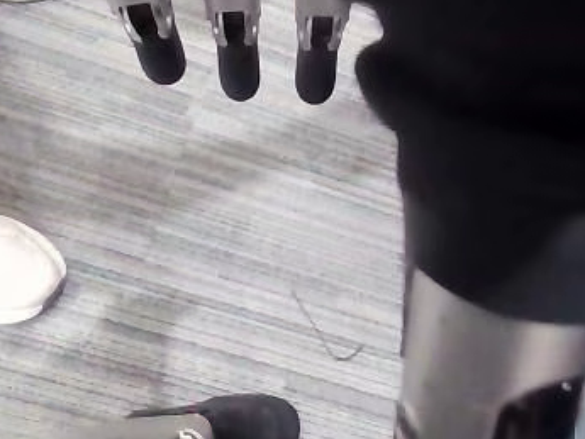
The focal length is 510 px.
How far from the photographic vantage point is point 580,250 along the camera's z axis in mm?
65

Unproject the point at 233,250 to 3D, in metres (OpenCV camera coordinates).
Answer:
(-0.069, 0.035, 0.606)

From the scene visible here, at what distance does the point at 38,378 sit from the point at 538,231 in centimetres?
55.4

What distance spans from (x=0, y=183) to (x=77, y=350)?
0.206m

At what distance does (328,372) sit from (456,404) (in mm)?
513

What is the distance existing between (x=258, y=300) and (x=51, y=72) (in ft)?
1.247

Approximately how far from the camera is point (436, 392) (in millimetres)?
85

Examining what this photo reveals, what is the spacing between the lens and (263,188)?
2.113ft

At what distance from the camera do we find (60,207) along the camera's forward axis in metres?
0.580

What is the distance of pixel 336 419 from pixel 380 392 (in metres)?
0.060

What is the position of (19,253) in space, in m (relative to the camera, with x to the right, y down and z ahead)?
(-0.265, 0.032, 0.505)

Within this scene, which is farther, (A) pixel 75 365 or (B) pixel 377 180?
(B) pixel 377 180

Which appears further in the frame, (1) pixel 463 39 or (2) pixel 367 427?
(2) pixel 367 427

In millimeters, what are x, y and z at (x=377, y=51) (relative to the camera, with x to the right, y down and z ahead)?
(12, -23, 70)

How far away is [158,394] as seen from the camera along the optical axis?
532 millimetres

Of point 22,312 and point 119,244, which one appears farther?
point 119,244

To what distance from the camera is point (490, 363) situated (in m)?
0.077

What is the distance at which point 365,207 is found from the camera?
2.185ft

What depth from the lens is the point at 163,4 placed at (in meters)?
0.140

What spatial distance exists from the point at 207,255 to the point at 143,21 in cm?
46.7

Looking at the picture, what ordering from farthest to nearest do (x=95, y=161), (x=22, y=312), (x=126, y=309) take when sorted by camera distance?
1. (x=95, y=161)
2. (x=126, y=309)
3. (x=22, y=312)

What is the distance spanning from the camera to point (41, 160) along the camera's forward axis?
594 millimetres

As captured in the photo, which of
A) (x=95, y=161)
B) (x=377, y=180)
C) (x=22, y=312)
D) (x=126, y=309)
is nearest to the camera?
(x=22, y=312)
